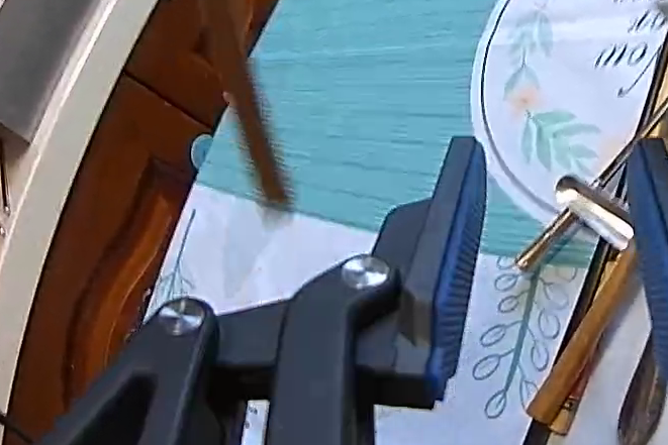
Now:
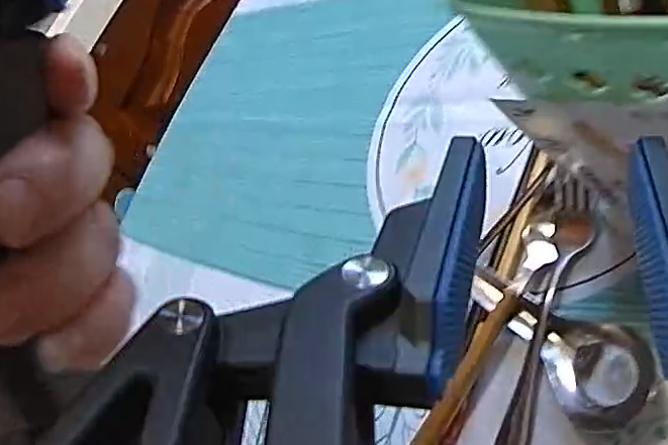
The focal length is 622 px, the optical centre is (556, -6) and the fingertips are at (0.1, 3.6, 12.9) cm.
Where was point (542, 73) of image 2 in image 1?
out of view
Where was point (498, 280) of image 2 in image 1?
[628, 214]
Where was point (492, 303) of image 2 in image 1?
[624, 240]
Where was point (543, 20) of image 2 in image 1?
out of view
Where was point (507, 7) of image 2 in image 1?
out of view
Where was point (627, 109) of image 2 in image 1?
out of view
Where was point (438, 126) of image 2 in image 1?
[548, 47]
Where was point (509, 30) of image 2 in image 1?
out of view
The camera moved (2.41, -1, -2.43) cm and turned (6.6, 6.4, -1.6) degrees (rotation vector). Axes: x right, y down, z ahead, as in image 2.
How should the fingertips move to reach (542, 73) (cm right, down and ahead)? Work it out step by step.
Match in image 1: out of view, so can't triangulate
Estimated depth ~ 16.2 cm
Right of the camera = (x - centre x) * depth / focal length = (542 - 556) * 16.2 / 622 = -0.4 cm
Down from the camera = (y - centre y) * depth / focal length = (73 - (-6)) * 16.2 / 622 = 2.1 cm
Offset = (right, down, depth) - fingertips = (-0.4, 2.1, 16.2) - (0.1, 3.6, 12.9) = (-0.5, -1.5, 3.3) cm
If I closed now, would that point be between the fingertips? no
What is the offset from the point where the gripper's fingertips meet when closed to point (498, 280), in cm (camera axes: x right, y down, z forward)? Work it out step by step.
Match in image 1: (628, 214)
Lens distortion: too large to triangulate
Estimated depth ~ 24.5 cm
Right of the camera ~ -2.5 cm
Down from the camera ~ 12.2 cm
Offset = (right, down, depth) - fingertips = (-2.5, 12.2, 24.5) - (0.1, 3.6, 12.9) = (-2.6, 8.6, 11.6) cm
If I closed now, would that point be between the fingertips? no
